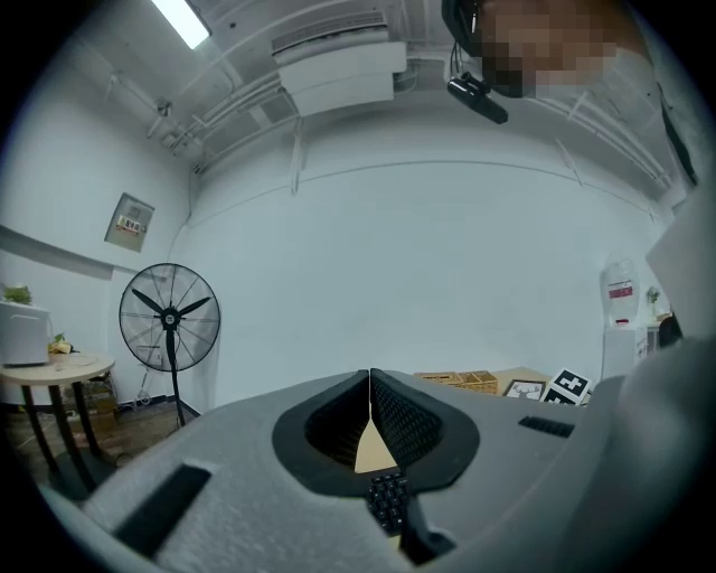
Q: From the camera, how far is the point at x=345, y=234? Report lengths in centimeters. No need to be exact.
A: ~98 cm
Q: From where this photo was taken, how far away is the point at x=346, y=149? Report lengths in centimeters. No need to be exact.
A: ~115 cm
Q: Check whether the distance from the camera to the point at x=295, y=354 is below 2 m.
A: Yes
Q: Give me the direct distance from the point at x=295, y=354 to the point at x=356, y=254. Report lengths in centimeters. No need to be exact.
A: ~68 cm
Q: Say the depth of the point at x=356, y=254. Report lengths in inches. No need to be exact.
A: ~37 in
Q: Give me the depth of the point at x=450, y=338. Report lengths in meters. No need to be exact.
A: ~0.78 m
